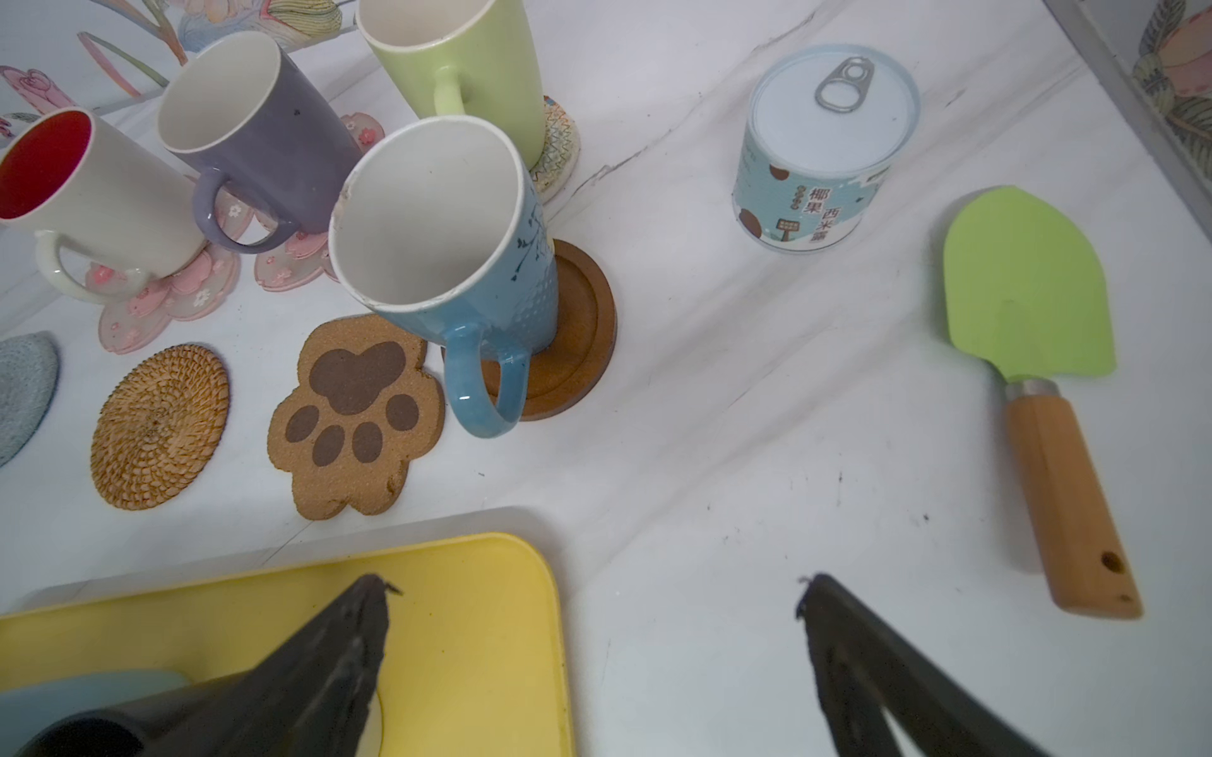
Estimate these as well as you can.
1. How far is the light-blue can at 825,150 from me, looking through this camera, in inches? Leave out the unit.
7.7
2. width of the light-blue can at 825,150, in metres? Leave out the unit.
0.072
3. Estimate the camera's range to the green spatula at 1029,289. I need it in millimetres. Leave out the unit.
212
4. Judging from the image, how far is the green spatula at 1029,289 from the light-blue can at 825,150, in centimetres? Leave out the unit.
12.7
